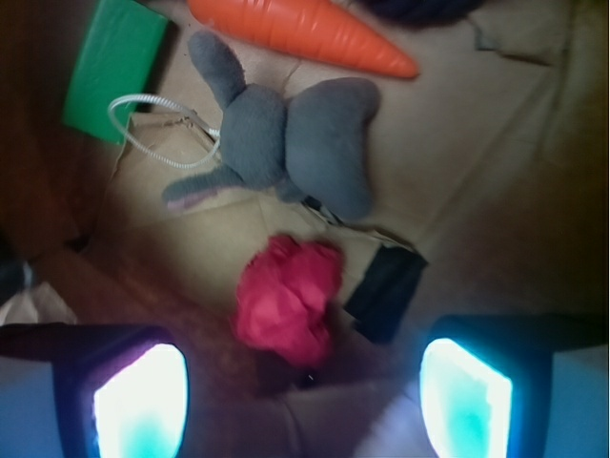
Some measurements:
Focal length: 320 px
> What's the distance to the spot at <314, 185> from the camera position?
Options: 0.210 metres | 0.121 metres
0.121 metres
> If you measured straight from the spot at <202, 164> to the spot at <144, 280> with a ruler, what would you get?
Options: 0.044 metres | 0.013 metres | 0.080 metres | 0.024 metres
0.080 metres
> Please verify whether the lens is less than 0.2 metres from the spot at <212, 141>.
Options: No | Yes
Yes
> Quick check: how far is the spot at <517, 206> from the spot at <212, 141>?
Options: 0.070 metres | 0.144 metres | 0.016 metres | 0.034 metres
0.144 metres
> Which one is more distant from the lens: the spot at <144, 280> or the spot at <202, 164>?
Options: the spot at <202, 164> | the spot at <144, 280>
the spot at <144, 280>
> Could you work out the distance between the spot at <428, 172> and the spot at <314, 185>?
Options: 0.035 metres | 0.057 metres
0.057 metres
